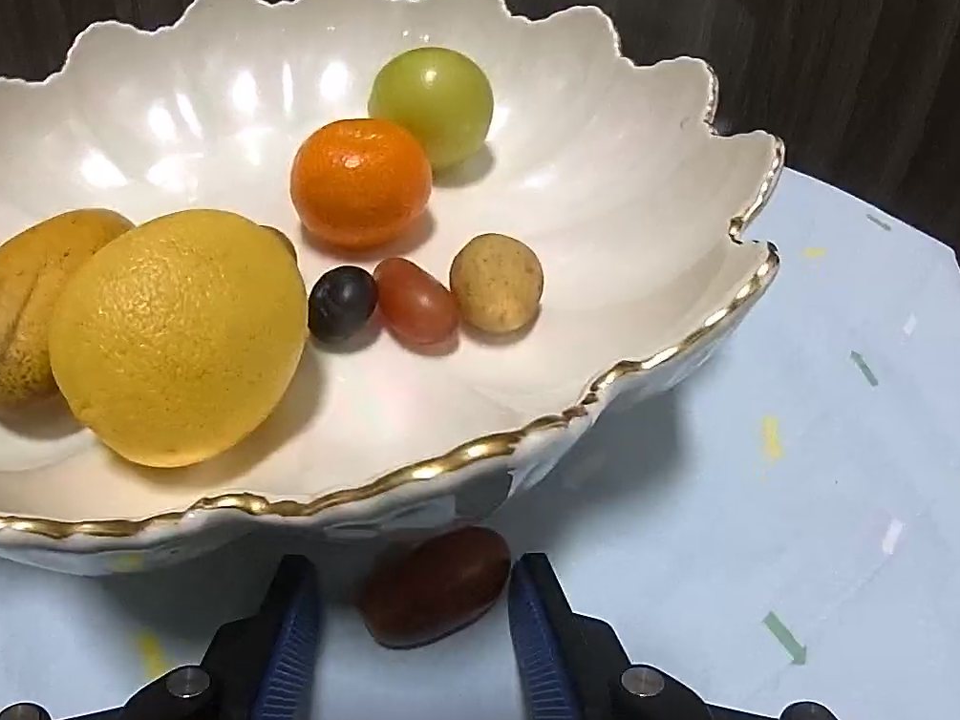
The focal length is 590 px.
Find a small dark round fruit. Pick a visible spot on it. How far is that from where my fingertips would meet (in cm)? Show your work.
Where the fingertips would meet: at (417, 579), depth: about 12.9 cm
Small dark round fruit: at (343, 299), depth: about 15.1 cm
Forward = object depth - fingertip depth = 15.1 - 12.9 = 2.2 cm
Right of the fingertips: about -1.9 cm
Down from the fingertips: about -6.7 cm
Distance = sqrt(forward^2 + right^2 + down^2) = sqrt(2.2^2 + (-1.9)^2 + (-6.7)^2) = 7.3 cm
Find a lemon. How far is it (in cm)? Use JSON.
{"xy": [178, 333], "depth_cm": 10.1}
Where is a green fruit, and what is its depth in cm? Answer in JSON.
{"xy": [433, 92], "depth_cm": 18.4}
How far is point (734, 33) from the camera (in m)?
0.348
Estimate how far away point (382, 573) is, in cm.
11.9
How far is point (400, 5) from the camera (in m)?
0.226
